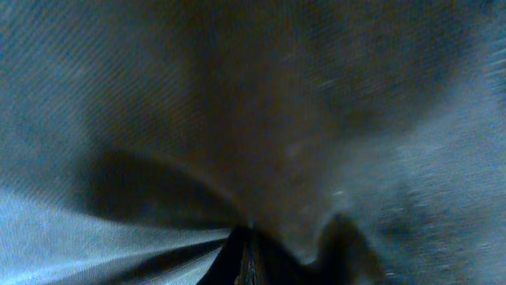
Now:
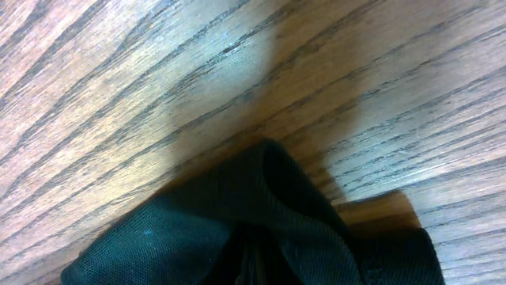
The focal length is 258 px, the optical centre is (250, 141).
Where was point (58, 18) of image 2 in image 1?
out of view
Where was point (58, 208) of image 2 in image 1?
out of view
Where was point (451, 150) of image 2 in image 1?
out of view
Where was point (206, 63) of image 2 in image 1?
out of view
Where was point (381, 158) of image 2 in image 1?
out of view
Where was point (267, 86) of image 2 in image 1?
out of view
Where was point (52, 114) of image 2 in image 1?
out of view
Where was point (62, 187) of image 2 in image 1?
out of view
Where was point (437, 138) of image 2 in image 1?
out of view
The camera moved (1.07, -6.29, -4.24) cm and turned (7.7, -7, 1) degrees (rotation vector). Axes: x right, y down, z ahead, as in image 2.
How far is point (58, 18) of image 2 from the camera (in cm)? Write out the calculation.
Match in image 1: out of view, so can't triangulate
Estimated depth ~ 7.0 cm
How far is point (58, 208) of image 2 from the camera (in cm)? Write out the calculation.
Match in image 1: out of view, so can't triangulate
Estimated depth ~ 10.5 cm
